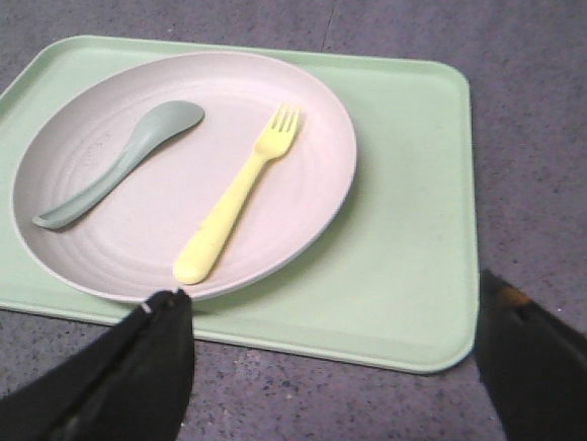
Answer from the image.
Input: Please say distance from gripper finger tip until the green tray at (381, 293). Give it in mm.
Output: 184 mm
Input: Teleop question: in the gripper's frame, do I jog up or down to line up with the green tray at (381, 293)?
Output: Down
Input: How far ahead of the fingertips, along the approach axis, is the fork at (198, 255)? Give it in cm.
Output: 17.2 cm
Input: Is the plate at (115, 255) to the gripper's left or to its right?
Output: Left
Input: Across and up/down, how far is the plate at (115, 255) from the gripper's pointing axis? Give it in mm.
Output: Left 134 mm / down 82 mm
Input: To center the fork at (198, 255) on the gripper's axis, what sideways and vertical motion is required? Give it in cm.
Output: Left 7.9 cm / down 7.6 cm
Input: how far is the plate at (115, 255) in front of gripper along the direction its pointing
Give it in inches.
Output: 7.2 in
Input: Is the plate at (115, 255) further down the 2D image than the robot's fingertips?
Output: No
